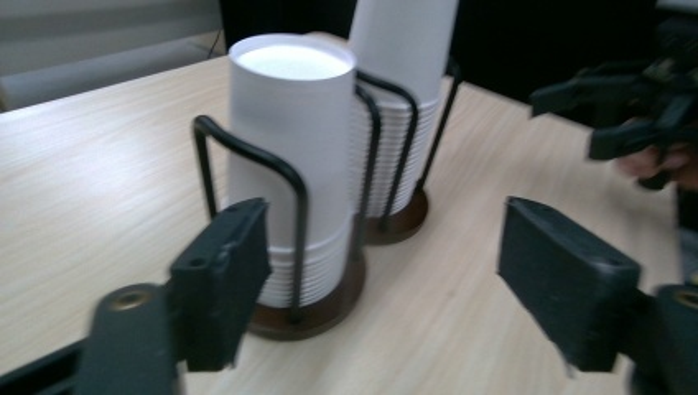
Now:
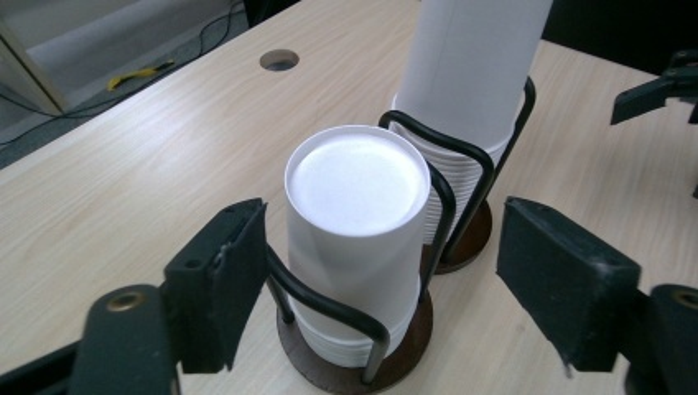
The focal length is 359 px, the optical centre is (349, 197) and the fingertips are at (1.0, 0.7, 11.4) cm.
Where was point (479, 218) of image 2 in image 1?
[418, 201]
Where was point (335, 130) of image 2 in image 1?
[279, 39]
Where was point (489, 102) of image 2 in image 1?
[417, 53]
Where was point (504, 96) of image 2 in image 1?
[429, 51]
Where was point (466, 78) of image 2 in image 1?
[398, 27]
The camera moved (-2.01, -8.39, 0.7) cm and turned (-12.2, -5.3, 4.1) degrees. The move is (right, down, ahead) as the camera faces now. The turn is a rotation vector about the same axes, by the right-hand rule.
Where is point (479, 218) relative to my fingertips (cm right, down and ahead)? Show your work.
Match in image 1: (418, 201)
Lens distortion: small
Without the rotation = (418, 201) rotated by (12.2, 5.3, -4.1) degrees = (453, 116)
Disparity in y = 116 - 218 = -102 px
Pixels from centre = 116 - 197 = -81 px
Depth = (focal length * move down - pixels from centre * move ahead) / disparity = (359 * (-8.39) - (-81) * 0.7) / (-102) = (-3012.01 - (-56.7)) / (-102) = -2955.31 / (-102) = 29.0 cm
Right of the camera = (x - centre x) * depth / focal length = (479 - 349) * 29.0 / 359 = 10.5 cm
Down from the camera = (y - centre y) * depth / focal length = (218 - 197) * 29.0 / 359 = 1.7 cm
From the fingertips = (right, down, depth) - fingertips = (10.5, 1.7, 29.0) - (1.0, 0.7, 11.4) = (9.5, 1.0, 17.6) cm
Would the fingertips close on that exact spot? no
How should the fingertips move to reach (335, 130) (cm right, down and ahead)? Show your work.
Match in image 1: (279, 39)
Lens distortion: small
Without the rotation = (279, 39) rotated by (12.2, 5.3, -4.1) degrees = (291, -54)
Disparity in y = -54 - 130 = -184 px
Pixels from centre = -54 - 197 = -251 px
Depth = (focal length * move down - pixels from centre * move ahead) / disparity = (359 * (-8.39) - (-251) * 0.7) / (-184) = (-3012.01 - (-175.7)) / (-184) = -2836.31 / (-184) = 15.4 cm
Right of the camera = (x - centre x) * depth / focal length = (335 - 349) * 15.4 / 359 = -0.6 cm
Down from the camera = (y - centre y) * depth / focal length = (130 - 197) * 15.4 / 359 = -2.9 cm
From the fingertips = (right, down, depth) - fingertips = (-0.6, -2.9, 15.4) - (1.0, 0.7, 11.4) = (-1.6, -3.6, 4.0) cm
Would the fingertips close on that exact spot? no
